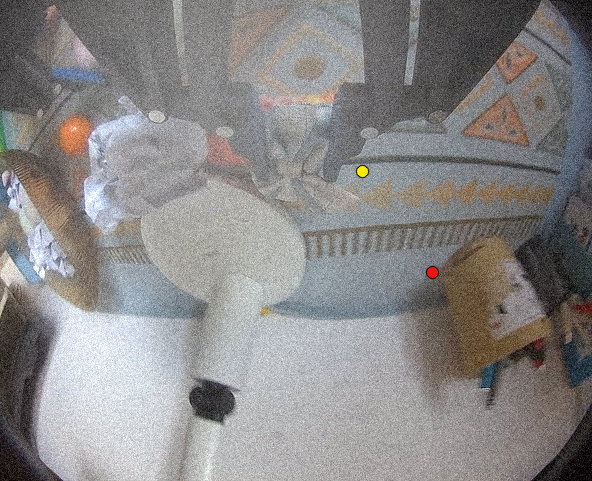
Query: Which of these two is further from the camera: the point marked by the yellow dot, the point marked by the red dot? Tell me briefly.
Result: The point marked by the red dot is the more distant one.
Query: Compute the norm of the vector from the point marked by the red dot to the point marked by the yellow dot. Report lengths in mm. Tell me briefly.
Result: Best guess: 143 mm.
